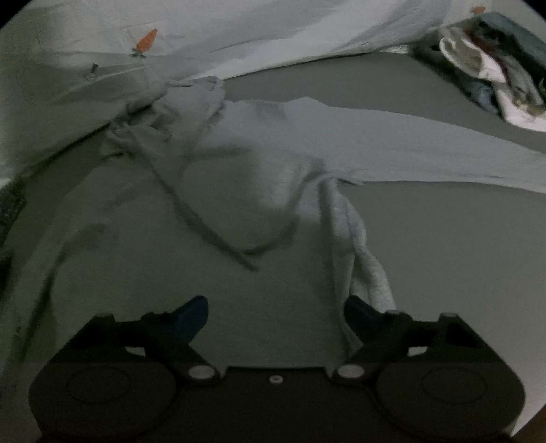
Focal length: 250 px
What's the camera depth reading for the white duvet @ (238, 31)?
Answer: Measured from the camera, the white duvet @ (238, 31) is 34.7 centimeters away.
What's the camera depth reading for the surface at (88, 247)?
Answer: Measured from the camera, the surface at (88, 247) is 24.8 centimeters away.
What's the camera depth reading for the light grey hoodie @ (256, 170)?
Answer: Measured from the camera, the light grey hoodie @ (256, 170) is 26.9 centimeters away.
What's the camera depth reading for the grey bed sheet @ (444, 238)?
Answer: Measured from the camera, the grey bed sheet @ (444, 238) is 20.8 centimeters away.
